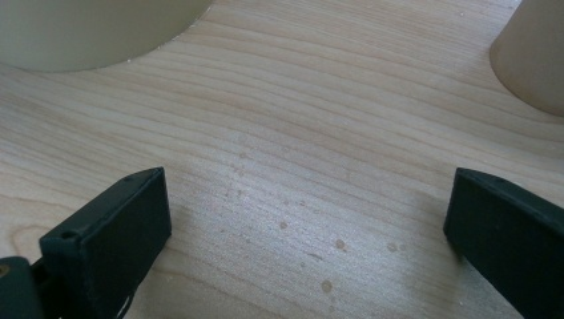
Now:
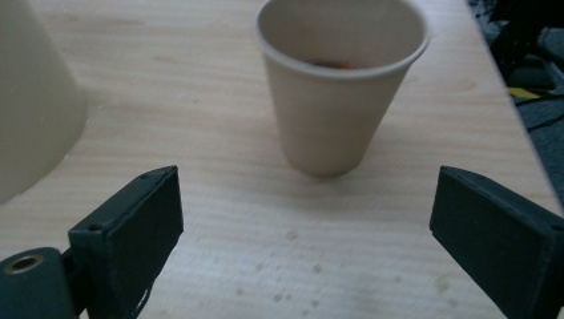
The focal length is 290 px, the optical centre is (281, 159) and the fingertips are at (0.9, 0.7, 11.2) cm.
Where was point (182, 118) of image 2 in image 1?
[346, 3]
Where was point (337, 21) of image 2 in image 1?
out of view
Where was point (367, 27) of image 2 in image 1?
out of view
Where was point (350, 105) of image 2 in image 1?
out of view
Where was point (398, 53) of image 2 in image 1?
out of view
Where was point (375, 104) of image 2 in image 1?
out of view
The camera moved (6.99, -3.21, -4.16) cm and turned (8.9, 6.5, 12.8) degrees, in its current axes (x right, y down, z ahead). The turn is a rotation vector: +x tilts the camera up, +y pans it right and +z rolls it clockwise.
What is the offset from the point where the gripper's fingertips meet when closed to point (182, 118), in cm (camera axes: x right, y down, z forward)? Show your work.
Same point in image 1: (346, 3)
Lens distortion: small
Corrected for the turn = (346, 3) rotated by (-8.9, -6.5, -12.8) degrees = (281, 52)
Disparity in x = 281 − 182 = 99 px
Pixels from centre = 281 − 281 = 0 px
Depth = (focal length × move right − pixels from centre × move ahead) ÷ disparity = (290 × 6.99 − 0 × (-4.16)) ÷ 99 = (2027.1 − 0) ÷ 99 = 2027.1 ÷ 99 = 20.5 cm
Right of the camera = (x − centre x) × depth ÷ focal length = (182 − 281) × 20.5 ÷ 290 = -7.0 cm
Down from the camera = (y − centre y) × depth ÷ focal length = (118 − 159) × 20.5 ÷ 290 = -2.9 cm
From the fingertips = (right, down, depth) − fingertips = (-7.0, -2.9, 20.5) − (0.9, 0.7, 11.2) = (-7.9, -3.6, 9.3) cm
Between the fingers? no
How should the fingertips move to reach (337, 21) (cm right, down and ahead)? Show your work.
Same point in image 1: out of view, so can't triangulate
Depth by eye ≈ 15.4 cm
Right of the camera = (x − centre x) × depth ÷ focal length = (337 − 281) × 15.4 ÷ 290 = 3.0 cm
Down from the camera = (y − centre y) × depth ÷ focal length = (21 − 159) × 15.4 ÷ 290 = -7.3 cm
From the fingertips = (right, down, depth) − fingertips = (3.0, -7.3, 15.4) − (0.9, 0.7, 11.2) = (2.1, -8.0, 4.2) cm
Between the fingers? no
